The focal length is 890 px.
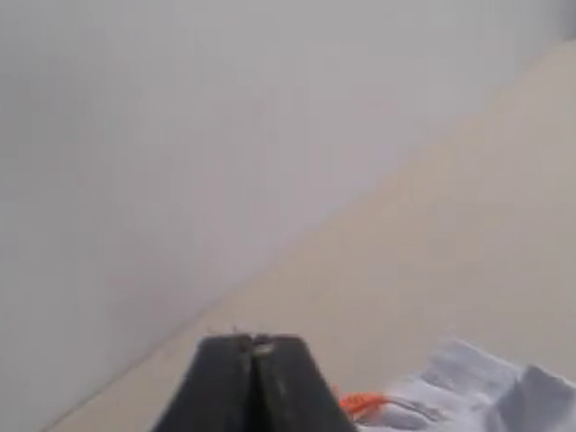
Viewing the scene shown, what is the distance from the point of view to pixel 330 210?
886 millimetres

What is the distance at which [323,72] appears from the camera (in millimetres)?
849

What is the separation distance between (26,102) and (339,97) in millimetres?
330

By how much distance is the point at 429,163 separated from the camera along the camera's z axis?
94.7 centimetres

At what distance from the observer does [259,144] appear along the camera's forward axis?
0.81 metres

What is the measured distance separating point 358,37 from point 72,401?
1.412ft

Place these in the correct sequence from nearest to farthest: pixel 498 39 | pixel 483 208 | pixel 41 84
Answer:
pixel 41 84, pixel 483 208, pixel 498 39

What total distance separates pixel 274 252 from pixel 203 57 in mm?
202

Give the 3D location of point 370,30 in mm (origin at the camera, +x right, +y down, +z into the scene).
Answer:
(82, -184, 883)

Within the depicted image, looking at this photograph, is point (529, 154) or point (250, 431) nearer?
point (250, 431)

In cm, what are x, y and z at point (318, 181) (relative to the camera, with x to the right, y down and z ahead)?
(2.9, -3.4, 86.9)

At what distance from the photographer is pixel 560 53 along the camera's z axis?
1.12 metres

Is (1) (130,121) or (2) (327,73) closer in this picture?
(1) (130,121)

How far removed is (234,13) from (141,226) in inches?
7.87

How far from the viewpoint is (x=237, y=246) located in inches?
32.05

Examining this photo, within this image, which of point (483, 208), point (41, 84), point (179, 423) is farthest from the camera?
point (483, 208)

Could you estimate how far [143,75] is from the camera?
2.340 ft

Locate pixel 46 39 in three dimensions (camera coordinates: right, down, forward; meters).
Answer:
(-0.178, -0.130, 0.649)

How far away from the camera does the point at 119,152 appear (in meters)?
0.71

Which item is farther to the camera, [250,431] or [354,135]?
[354,135]

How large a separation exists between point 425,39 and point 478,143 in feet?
0.40

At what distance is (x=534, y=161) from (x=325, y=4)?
0.25m

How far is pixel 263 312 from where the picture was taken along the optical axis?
0.78 m
